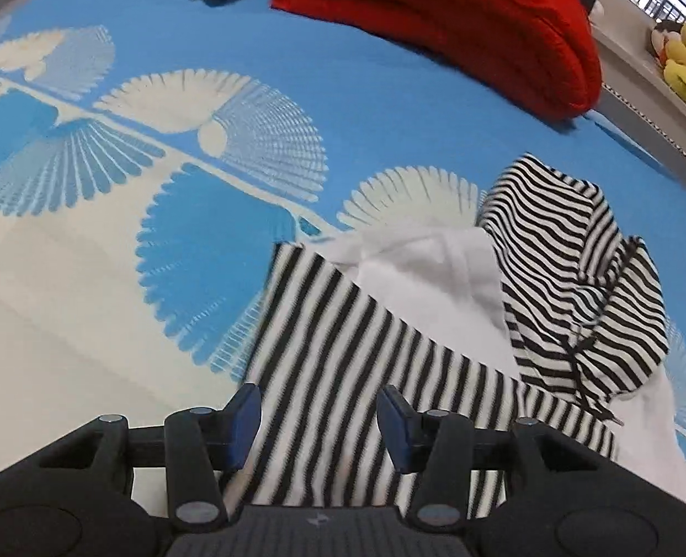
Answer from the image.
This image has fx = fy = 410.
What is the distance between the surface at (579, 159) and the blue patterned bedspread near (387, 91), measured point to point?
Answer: 340 millimetres
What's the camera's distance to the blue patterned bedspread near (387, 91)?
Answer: 507 millimetres
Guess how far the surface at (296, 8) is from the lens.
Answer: 572 millimetres
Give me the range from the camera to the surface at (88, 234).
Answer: 296 millimetres
